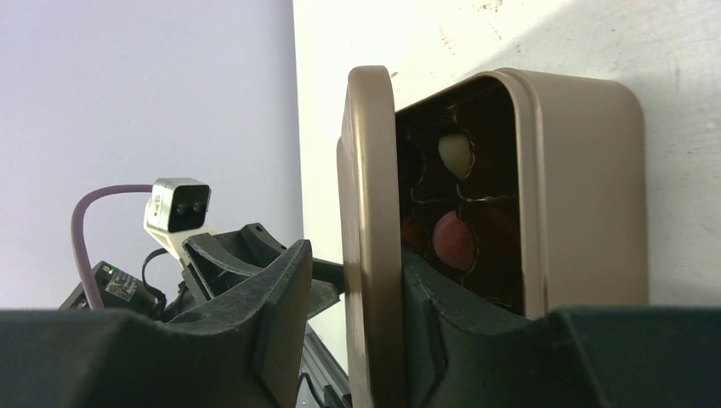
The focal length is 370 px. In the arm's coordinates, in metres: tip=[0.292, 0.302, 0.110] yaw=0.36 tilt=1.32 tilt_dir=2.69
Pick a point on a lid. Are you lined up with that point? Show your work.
Lid: at (366, 169)
Spot straight below the gripper: (482, 237)
Error right in the picture ≈ 0.033 m, ignoring height (the point only appears left of the landing spot because of the viewpoint)
Error up in the picture ≈ 0.031 m
Picture right, in the arm's axes = (cos(yaw), sin(yaw)) = (cos(0.36), sin(0.36)) = (0.936, 0.352)
Picture up, in the arm's axes = (-sin(yaw), cos(yaw)) = (-0.352, 0.936)
Move = error right × picture right + error up × picture up = 0.033 × (0.936, 0.352) + 0.031 × (-0.352, 0.936) = (0.020, 0.041) m
New position = tip + move = (0.292, 0.302) + (0.020, 0.041) = (0.312, 0.343) m
Distance to move = √(0.020² + 0.041²) = 0.046 m
Lined up (within 0.02 m)? 0.046 ≥ 0.02, so no
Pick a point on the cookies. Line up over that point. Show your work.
Cookies: at (455, 237)
Spot straight below the gripper: (482, 237)
Error right in the picture ≈ -0.015 m
Error up in the picture ≈ -0.002 m
Picture right, in the arm's axes = (cos(yaw), sin(yaw)) = (cos(0.36), sin(0.36)) = (0.936, 0.352)
Picture up, in the arm's axes = (-sin(yaw), cos(yaw)) = (-0.352, 0.936)
Move = error right × picture right + error up × picture up = -0.015 × (0.936, 0.352) + (-0.002) × (-0.352, 0.936) = (-0.013, -0.007) m
New position = tip + move = (0.292, 0.302) + (-0.013, -0.007) = (0.279, 0.295) m
Distance to move = √((-0.013)² + (-0.007)²) = 0.015 m
Already lined up (within 0.02 m)? 0.015 < 0.02, so yes
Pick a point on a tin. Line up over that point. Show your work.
Tin: at (587, 187)
Spot straight below the gripper: (482, 237)
Error right in the picture ≈ 0.047 m
Error up in the picture ≈ 0.026 m
Picture right, in the arm's axes = (cos(yaw), sin(yaw)) = (cos(0.36), sin(0.36)) = (0.936, 0.352)
Picture up, in the arm's axes = (-sin(yaw), cos(yaw)) = (-0.352, 0.936)
Move = error right × picture right + error up × picture up = 0.047 × (0.936, 0.352) + 0.026 × (-0.352, 0.936) = (0.035, 0.041) m
New position = tip + move = (0.292, 0.302) + (0.035, 0.041) = (0.327, 0.343) m
Distance to move = √(0.035² + 0.041²) = 0.054 m
Already lined up (within 0.02 m)? 0.054 ≥ 0.02, so no
